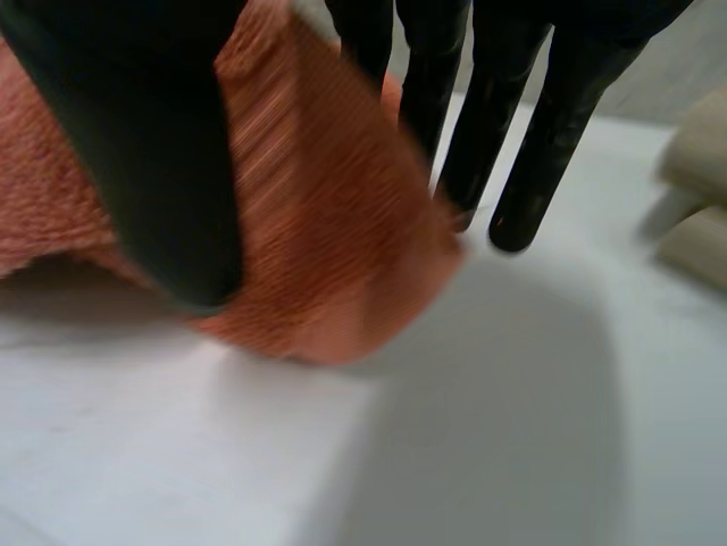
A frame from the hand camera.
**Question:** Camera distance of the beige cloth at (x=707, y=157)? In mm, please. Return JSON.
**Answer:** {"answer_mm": 164}

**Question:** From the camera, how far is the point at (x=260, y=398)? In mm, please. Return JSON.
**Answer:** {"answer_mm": 118}

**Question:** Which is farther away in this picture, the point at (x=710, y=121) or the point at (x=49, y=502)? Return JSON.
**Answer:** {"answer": "point at (x=710, y=121)"}

